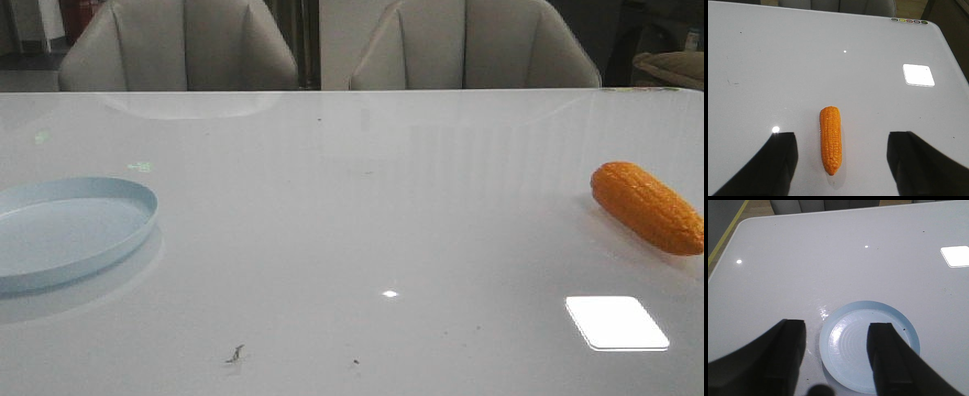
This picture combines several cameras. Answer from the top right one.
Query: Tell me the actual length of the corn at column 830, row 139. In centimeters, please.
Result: About 13.3 centimeters.
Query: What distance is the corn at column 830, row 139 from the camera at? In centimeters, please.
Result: About 37.3 centimeters.
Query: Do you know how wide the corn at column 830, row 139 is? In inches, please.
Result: About 1.5 inches.
